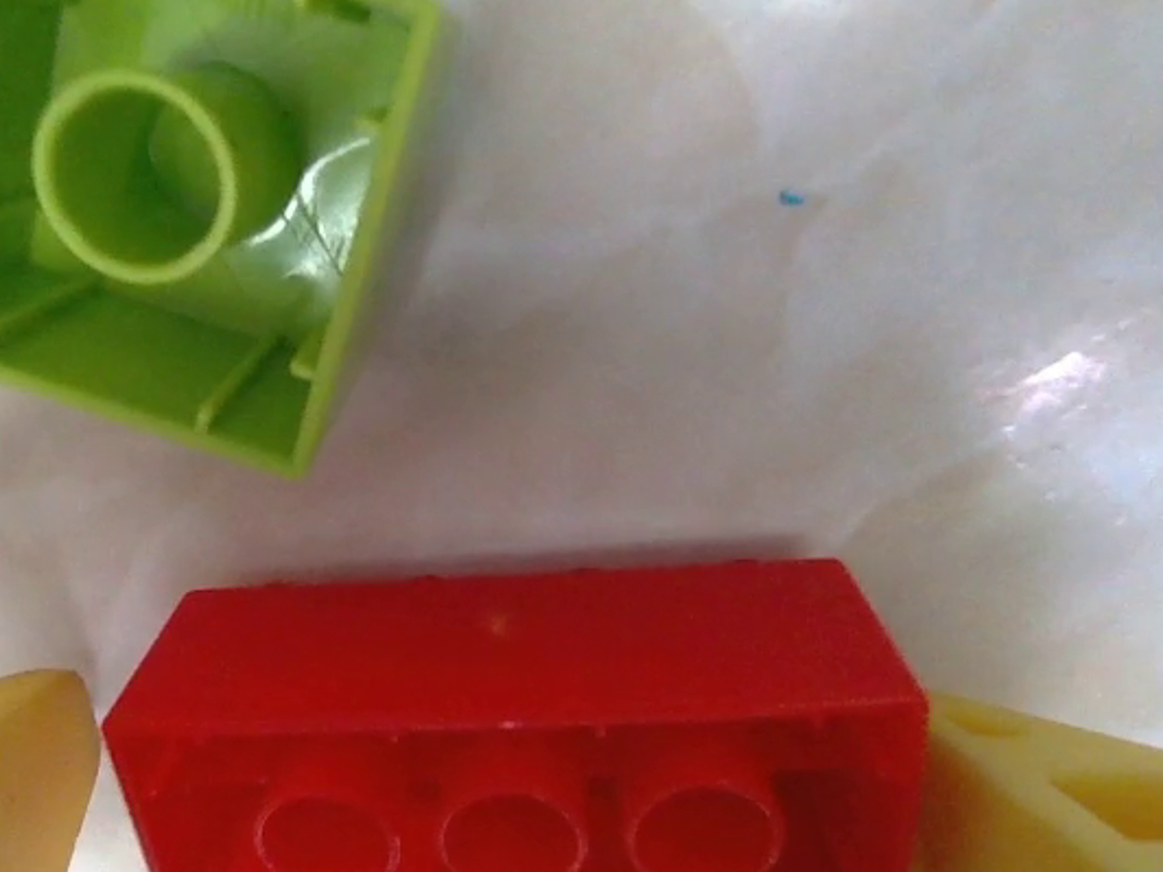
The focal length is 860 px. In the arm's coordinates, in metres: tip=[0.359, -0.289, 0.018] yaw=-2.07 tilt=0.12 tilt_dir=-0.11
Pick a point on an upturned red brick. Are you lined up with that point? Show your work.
Upturned red brick: at (519, 728)
Spot straight below the gripper: (467, 721)
Offset right in the image ≈ 0.004 m
Offset up in the image ≈ 0.019 m
Image right, in the arm's axes = (cos(yaw), sin(yaw)) = (cos(-2.07), sin(-2.07)) = (-0.479, -0.878)
Image up, in the arm's axes = (-sin(yaw), cos(yaw)) = (0.878, -0.479)
Move = offset right · image right + offset up · image up = 0.004 · (-0.479, -0.878) + 0.019 · (0.878, -0.479) = (0.015, -0.013) m
Target = tip + move = (0.359, -0.289) + (0.015, -0.013) = (0.374, -0.302) m
Distance to move = √(0.015² + (-0.013)²) = 0.01985 m
Lined up (within 0.02 m)? 0.01985 < 0.02, so yes
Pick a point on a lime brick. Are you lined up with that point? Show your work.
Lime brick: at (147, 160)
Spot straight below the gripper: (467, 721)
Offset right in the image ≈ -0.024 m
Offset up in the image ≈ 0.060 m
Image right, in the arm's axes = (cos(yaw), sin(yaw)) = (cos(-2.07), sin(-2.07)) = (-0.479, -0.878)
Image up, in the arm's axes = (-sin(yaw), cos(yaw)) = (0.878, -0.479)
Move = offset right · image right + offset up · image up = -0.024 · (-0.479, -0.878) + 0.060 · (0.878, -0.479) = (0.064, -0.008) m
Target = tip + move = (0.359, -0.289) + (0.064, -0.008) = (0.423, -0.297) m
Distance to move = √(0.064² + (-0.008)²) = 0.064 m
Lined up (within 0.02 m)? 0.064 ≥ 0.02, so no
